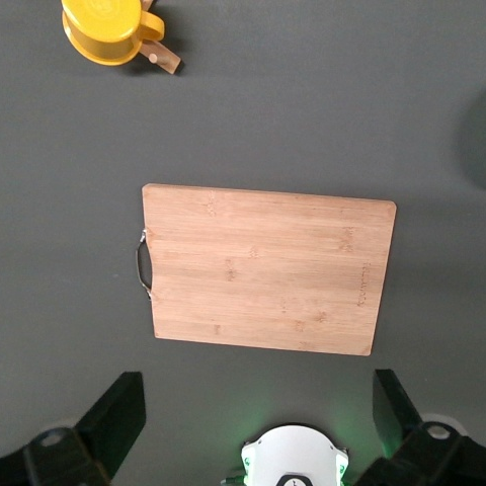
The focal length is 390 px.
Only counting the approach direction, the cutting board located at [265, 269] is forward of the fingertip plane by 0.383 meters.
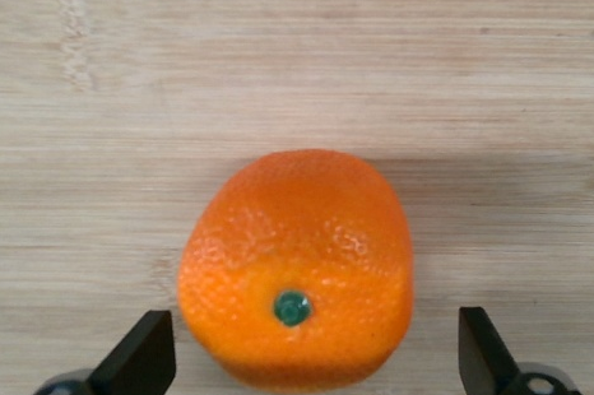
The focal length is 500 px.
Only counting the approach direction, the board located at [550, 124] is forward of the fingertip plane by 0.007 meters.
